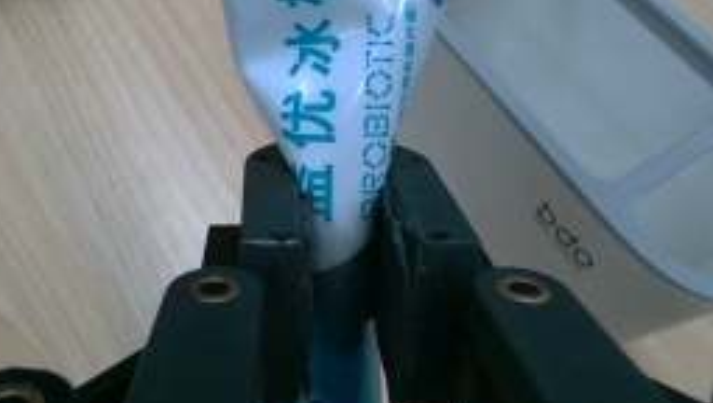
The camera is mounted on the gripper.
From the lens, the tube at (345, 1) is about 3 inches away.
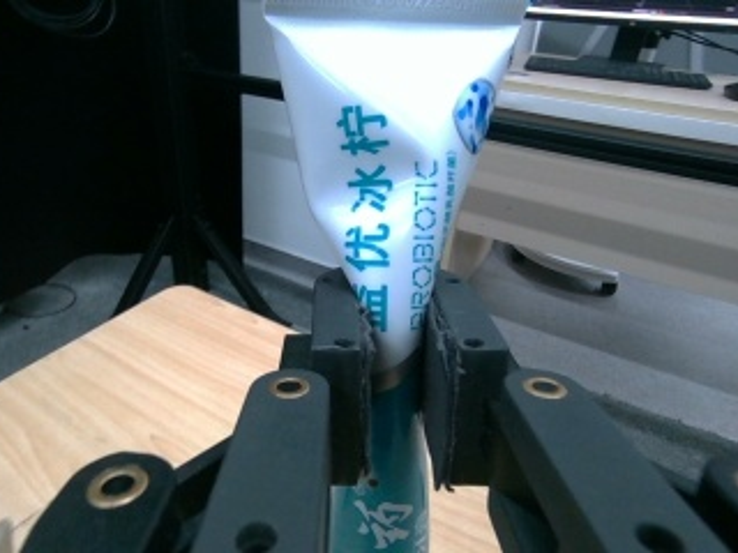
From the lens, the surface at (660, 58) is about 59 inches away.
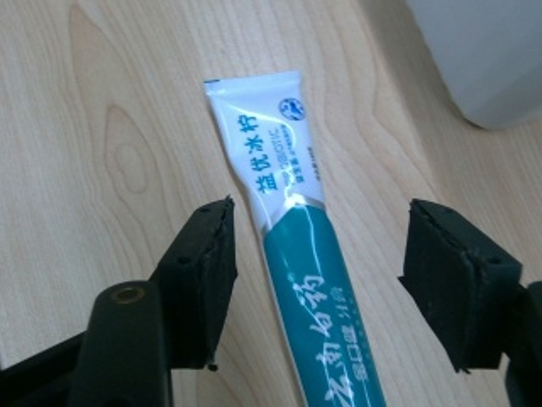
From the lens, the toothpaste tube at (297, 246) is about 6 inches away.
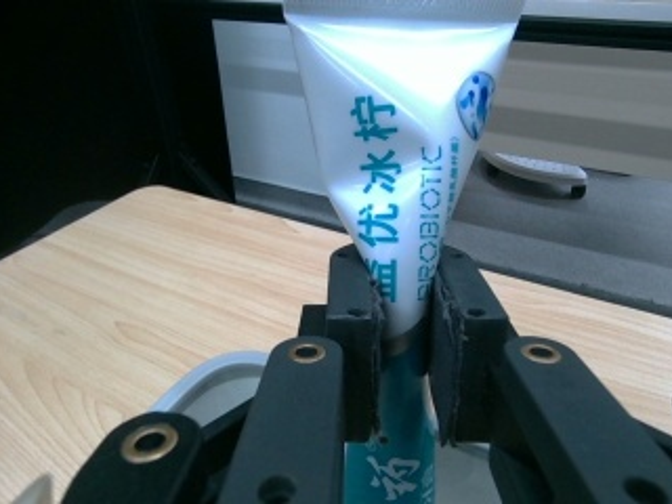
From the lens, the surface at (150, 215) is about 19 inches away.
